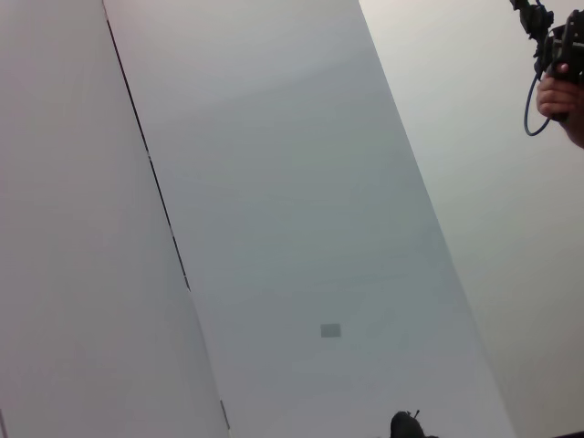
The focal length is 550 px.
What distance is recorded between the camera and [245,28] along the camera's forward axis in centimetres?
90.8

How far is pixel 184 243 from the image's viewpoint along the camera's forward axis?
91.8cm

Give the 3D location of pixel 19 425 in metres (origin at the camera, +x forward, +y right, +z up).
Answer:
(0.524, -0.249, -0.191)

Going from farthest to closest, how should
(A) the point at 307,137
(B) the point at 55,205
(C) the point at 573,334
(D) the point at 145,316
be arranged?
1. (C) the point at 573,334
2. (A) the point at 307,137
3. (D) the point at 145,316
4. (B) the point at 55,205

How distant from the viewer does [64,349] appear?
610 millimetres

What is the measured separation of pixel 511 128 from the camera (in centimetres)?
168.0

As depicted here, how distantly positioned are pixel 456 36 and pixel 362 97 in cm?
105.1

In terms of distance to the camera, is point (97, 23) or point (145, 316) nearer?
point (145, 316)

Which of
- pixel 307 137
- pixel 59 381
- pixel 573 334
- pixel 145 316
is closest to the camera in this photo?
pixel 59 381

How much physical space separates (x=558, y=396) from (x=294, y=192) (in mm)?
1225

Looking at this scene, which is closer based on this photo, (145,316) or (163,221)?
(145,316)

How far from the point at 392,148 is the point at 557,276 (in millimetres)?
1034

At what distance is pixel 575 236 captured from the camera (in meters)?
1.615

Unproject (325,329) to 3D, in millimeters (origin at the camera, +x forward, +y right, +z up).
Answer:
(859, 61, -167)

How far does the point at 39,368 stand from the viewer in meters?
0.569

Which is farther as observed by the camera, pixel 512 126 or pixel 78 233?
pixel 512 126

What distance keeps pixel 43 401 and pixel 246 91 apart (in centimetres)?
55.1

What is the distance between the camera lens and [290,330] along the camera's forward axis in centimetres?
87.2

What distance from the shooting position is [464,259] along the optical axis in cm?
171.0

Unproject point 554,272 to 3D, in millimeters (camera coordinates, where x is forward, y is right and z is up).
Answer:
(1631, 779, -147)

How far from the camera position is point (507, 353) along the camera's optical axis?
5.511 feet

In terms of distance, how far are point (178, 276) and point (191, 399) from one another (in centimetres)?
19.2

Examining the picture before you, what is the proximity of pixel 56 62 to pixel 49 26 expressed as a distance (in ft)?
0.198
